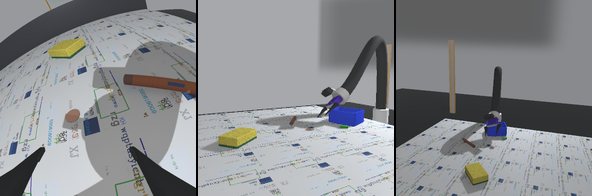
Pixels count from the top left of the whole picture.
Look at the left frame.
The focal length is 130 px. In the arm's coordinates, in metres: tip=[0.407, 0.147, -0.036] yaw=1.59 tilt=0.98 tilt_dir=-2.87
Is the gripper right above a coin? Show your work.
Coin: at (72, 115)
Going straight down, the gripper lands at: (100, 163)
Offset right in the image ≈ -0.039 m
Offset up in the image ≈ 0.078 m
Image right, in the arm's axes = (cos(yaw), sin(yaw)) = (cos(1.59), sin(1.59)) = (-0.019, 1.000)
Image up, in the arm's axes = (-sin(yaw), cos(yaw)) = (-1.000, -0.019)
Move = offset right × image right + offset up × image up = -0.039 × (-0.019, 1.000) + 0.078 × (-1.000, -0.019) = (-0.077, -0.040) m
Target = tip + move = (0.407, 0.147) + (-0.077, -0.040) = (0.330, 0.107) m
Length of the move = √((-0.077)² + (-0.040)²) = 0.087 m
Lined up (within 0.02 m)? 0.087 ≥ 0.02, so no
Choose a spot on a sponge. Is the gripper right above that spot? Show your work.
Sponge: at (66, 48)
Going straight down, the gripper lands at: (100, 163)
Offset right in the image ≈ -0.062 m
Offset up in the image ≈ 0.297 m
Image right, in the arm's axes = (cos(yaw), sin(yaw)) = (cos(1.59), sin(1.59)) = (-0.019, 1.000)
Image up, in the arm's axes = (-sin(yaw), cos(yaw)) = (-1.000, -0.019)
Move = offset right × image right + offset up × image up = -0.062 × (-0.019, 1.000) + 0.297 × (-1.000, -0.019) = (-0.296, -0.068) m
Target = tip + move = (0.407, 0.147) + (-0.296, -0.068) = (0.111, 0.079) m
Length of the move = √((-0.296)² + (-0.068)²) = 0.304 m
Lined up (within 0.02 m)? 0.304 ≥ 0.02, so no
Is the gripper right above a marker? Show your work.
Marker: at (166, 84)
Going straight down, the gripper lands at: (100, 163)
Offset right in the image ≈ 0.108 m
Offset up in the image ≈ 0.083 m
Image right, in the arm's axes = (cos(yaw), sin(yaw)) = (cos(1.59), sin(1.59)) = (-0.019, 1.000)
Image up, in the arm's axes = (-sin(yaw), cos(yaw)) = (-1.000, -0.019)
Move = offset right × image right + offset up × image up = 0.108 × (-0.019, 1.000) + 0.083 × (-1.000, -0.019) = (-0.085, 0.106) m
Target = tip + move = (0.407, 0.147) + (-0.085, 0.106) = (0.322, 0.253) m
Length of the move = √((-0.085)² + 0.106²) = 0.136 m
Lined up (within 0.02 m)? 0.136 ≥ 0.02, so no
